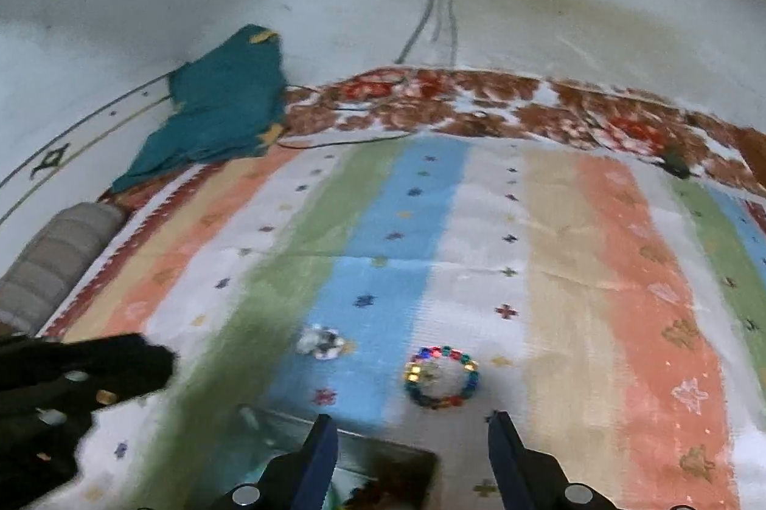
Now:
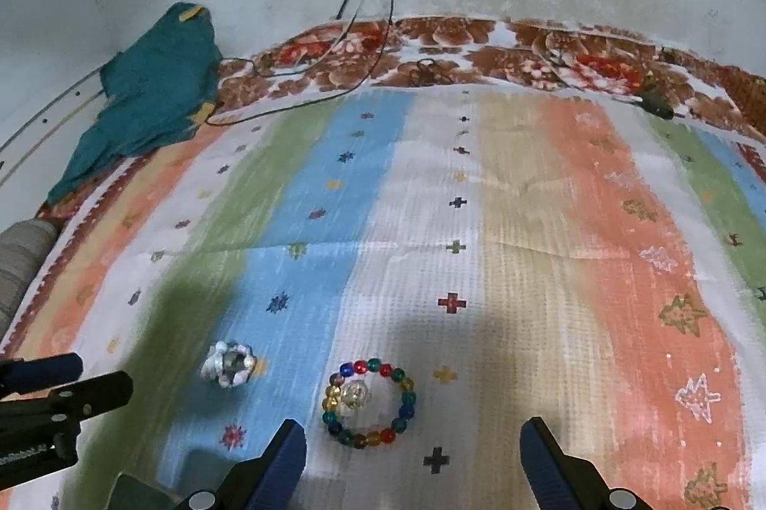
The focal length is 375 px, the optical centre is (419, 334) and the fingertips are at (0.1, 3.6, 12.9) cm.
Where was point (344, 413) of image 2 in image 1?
[422, 384]
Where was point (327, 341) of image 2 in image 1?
[407, 332]
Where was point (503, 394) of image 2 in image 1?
[544, 378]
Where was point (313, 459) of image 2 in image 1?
[395, 416]
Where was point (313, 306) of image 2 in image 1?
[395, 305]
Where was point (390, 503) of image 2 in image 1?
[457, 450]
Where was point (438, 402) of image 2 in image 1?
[495, 380]
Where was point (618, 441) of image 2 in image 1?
[627, 419]
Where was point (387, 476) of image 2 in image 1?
[455, 430]
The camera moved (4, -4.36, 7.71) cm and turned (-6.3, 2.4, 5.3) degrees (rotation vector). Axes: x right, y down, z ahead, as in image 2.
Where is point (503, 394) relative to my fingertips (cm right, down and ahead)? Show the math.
Match in image 1: (544, 378)
Lens distortion: small
Corrected for the turn = (544, 378) rotated by (6.3, -2.4, -5.3) degrees = (528, 326)
Shift in y = 326 - 394 = -68 px
Pixels from centre = 326 - 334 = -8 px
Depth = (focal length * move down - pixels from centre * move ahead) / shift = (375 * (-4.36) - (-8) * 7.71) / (-68) = (-1635 - (-61.68)) / (-68) = -1573.32 / (-68) = 23.1 cm
Right of the camera ~ 5.4 cm
Down from the camera ~ 3.8 cm
Offset = (right, down, depth) - fingertips = (5.4, 3.8, 23.1) - (0.1, 3.6, 12.9) = (5.3, 0.2, 10.2) cm
Between the fingers? no
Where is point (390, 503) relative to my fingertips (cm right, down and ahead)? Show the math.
Match in image 1: (457, 450)
Lens distortion: too large to triangulate
Estimated depth ~ 19.8 cm
Right of the camera ~ -1.6 cm
Down from the camera ~ 9.6 cm
Offset = (right, down, depth) - fingertips = (-1.6, 9.6, 19.8) - (0.1, 3.6, 12.9) = (-1.7, 6.0, 6.9) cm
Between the fingers? no
